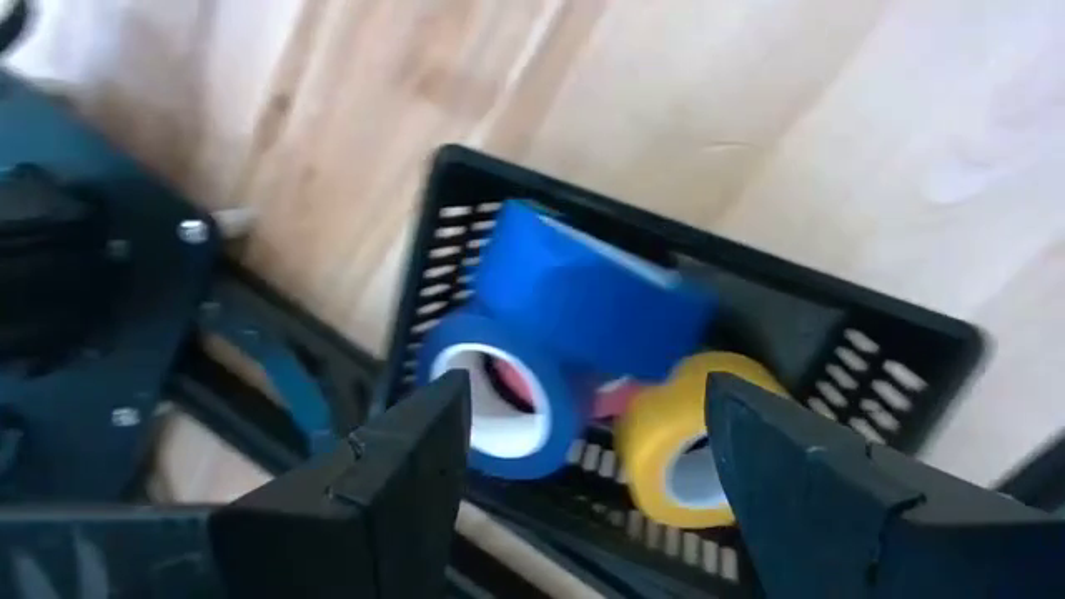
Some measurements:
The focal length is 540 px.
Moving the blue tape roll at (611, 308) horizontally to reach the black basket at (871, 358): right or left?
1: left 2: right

2

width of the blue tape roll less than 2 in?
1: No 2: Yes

2

